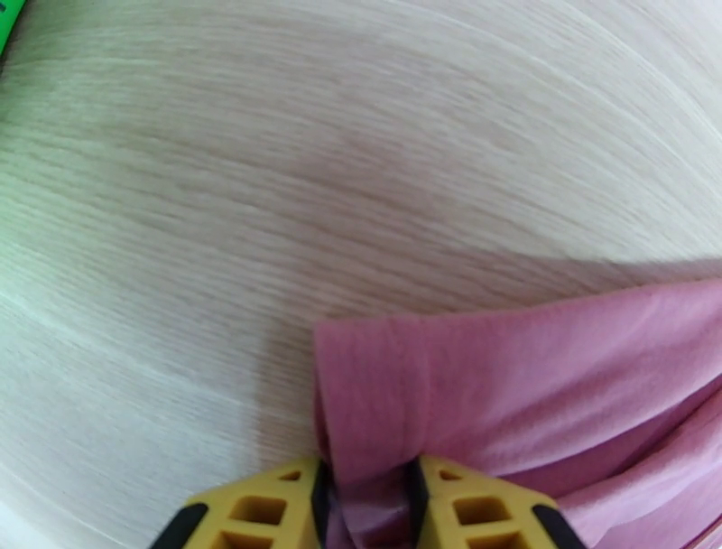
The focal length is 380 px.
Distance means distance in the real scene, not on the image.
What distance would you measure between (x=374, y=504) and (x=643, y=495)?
10.7cm

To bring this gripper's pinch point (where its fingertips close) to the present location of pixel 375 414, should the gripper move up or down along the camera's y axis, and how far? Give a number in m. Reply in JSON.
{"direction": "up", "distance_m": 0.020}

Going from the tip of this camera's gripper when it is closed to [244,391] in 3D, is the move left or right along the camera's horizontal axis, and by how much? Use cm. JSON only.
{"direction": "left", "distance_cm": 3.2}

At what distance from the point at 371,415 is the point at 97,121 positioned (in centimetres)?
10.1

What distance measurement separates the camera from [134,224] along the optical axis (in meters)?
0.08

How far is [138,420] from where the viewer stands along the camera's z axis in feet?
0.28

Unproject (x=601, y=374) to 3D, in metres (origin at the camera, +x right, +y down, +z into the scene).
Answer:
(0.064, 0.025, 0.086)

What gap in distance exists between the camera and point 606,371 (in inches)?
3.38

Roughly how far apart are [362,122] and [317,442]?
7.6 cm

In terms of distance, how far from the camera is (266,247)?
8.0 cm

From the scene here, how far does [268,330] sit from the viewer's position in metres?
0.08

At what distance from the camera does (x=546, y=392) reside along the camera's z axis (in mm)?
85

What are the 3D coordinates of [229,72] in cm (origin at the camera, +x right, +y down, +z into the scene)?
(-3.2, -4.8, 7.2)

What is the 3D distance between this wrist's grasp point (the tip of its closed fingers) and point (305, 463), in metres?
0.02

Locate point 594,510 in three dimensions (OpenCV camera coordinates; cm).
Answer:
(7.6, 7.6, 8.9)

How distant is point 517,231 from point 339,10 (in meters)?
0.07

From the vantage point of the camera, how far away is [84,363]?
0.267ft

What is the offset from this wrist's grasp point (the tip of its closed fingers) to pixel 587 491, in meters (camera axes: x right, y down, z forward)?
(0.069, 0.020, 0.001)

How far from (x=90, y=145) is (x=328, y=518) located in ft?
0.38

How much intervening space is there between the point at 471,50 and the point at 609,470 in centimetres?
13.3

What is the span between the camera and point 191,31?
0.227ft

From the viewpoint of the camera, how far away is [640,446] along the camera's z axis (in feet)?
0.31
